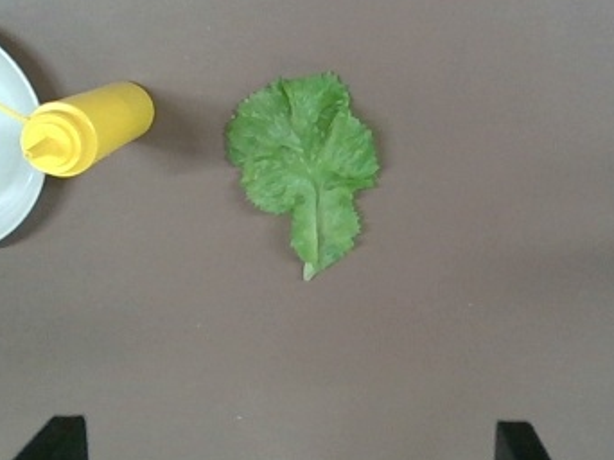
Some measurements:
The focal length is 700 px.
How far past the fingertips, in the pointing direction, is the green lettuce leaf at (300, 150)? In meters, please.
0.40 m

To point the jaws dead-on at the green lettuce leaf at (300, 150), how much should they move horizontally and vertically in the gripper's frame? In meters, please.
left 0.02 m; up 0.04 m

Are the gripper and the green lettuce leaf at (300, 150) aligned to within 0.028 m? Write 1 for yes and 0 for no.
0

